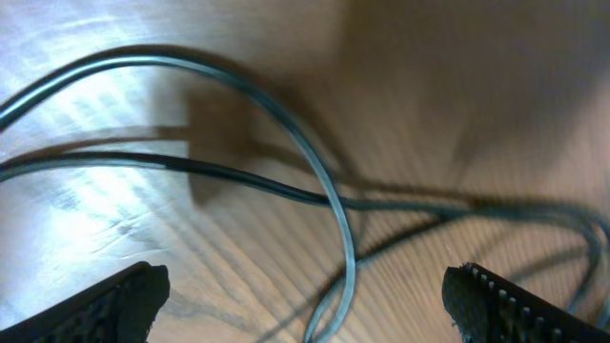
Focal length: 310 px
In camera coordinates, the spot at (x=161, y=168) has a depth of 105 mm.
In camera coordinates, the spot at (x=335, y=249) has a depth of 138 mm.
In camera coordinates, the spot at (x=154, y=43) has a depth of 87 mm.
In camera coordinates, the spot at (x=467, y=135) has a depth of 122 mm.
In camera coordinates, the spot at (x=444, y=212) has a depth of 139 mm.
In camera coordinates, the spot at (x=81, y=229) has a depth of 110 mm.
